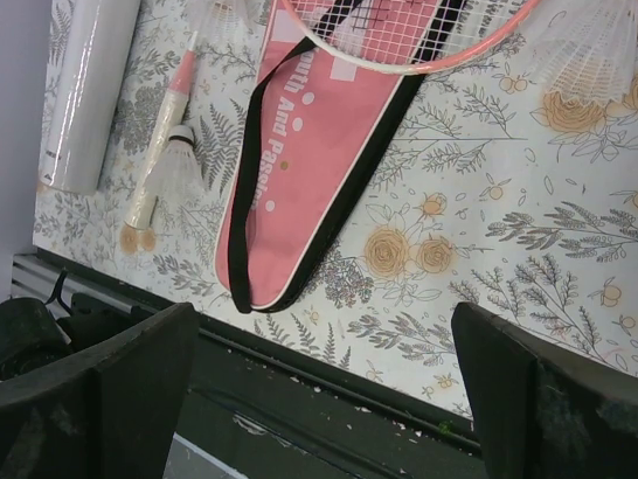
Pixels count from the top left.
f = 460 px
### How far apart are point [415, 18] and point [374, 457] in real space, point to point? Roughly is fine.
About 35cm.

### How far apart are point [325, 35] and point [463, 338] in real space, point to point? Roughly is fine.
About 33cm.

### How far apart are point [212, 14] and point [470, 209] in real space, point to point? Roughly is fine.
About 33cm.

### Checking: how far is point [325, 35] from my camera right now? Roughly is fine.
About 39cm.

### Find the distance between point [374, 457] and the camera. Roughly is fine.
About 38cm.

### Of point [415, 18] and point [463, 338], which lies nearer to the camera?
Point [463, 338].

### From where the camera stands, is point [212, 14] or point [470, 209] closer?
Point [470, 209].

### Point [105, 408] is how far from the camera? Roughly is fine.
About 9cm.

